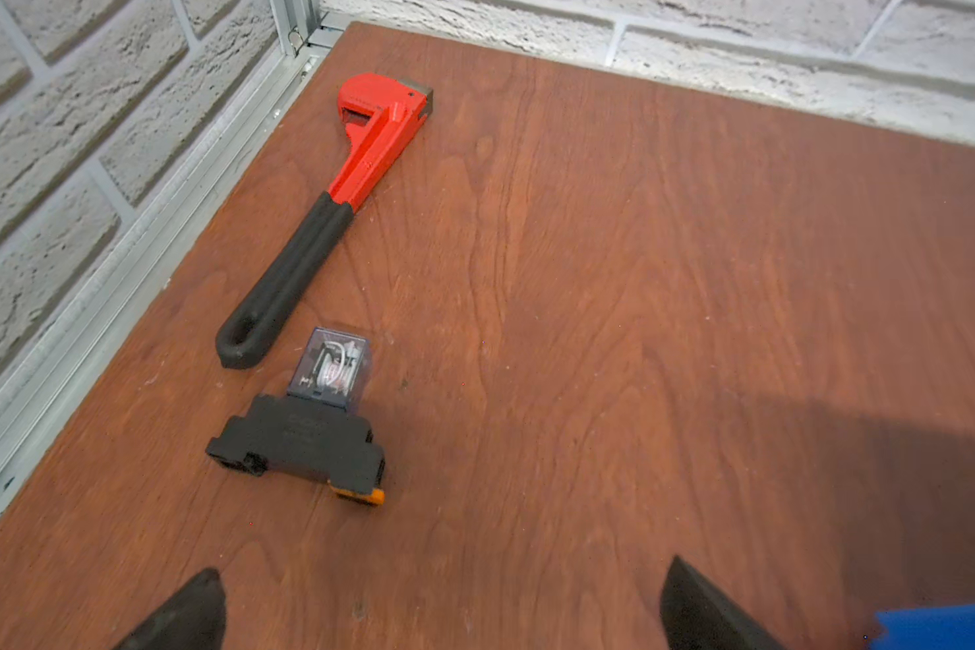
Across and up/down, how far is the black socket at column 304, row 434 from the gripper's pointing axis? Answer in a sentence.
The in-plane displacement from the gripper axis to the black socket at column 304, row 434 amounts to 58 mm left and 32 mm down.

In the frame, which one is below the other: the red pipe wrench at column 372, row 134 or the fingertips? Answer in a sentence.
In the frame, the fingertips are below the red pipe wrench at column 372, row 134.

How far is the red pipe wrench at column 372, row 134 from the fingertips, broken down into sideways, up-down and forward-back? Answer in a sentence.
To bring the fingertips to the red pipe wrench at column 372, row 134, the gripper must move 45 mm left, 66 mm up and 257 mm forward.

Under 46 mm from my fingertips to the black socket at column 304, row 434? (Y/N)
N.

